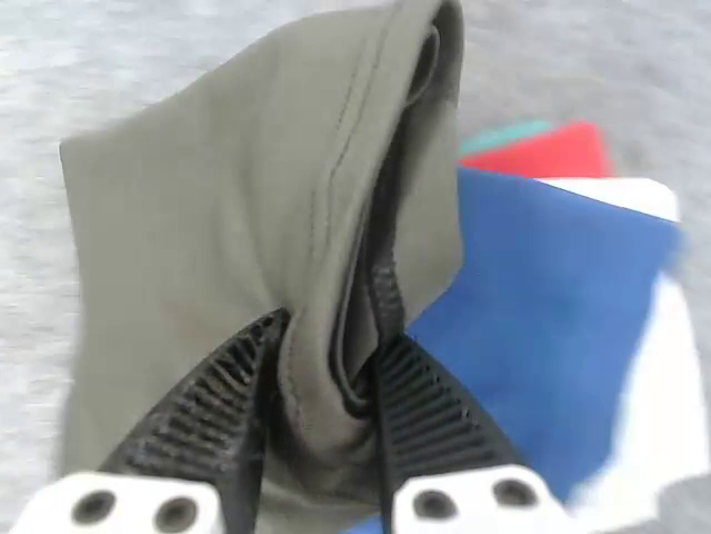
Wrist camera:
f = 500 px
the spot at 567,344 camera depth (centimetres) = 18
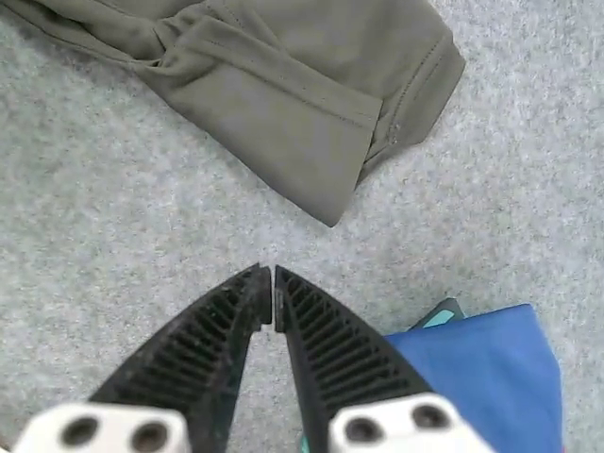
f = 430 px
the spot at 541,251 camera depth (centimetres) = 32
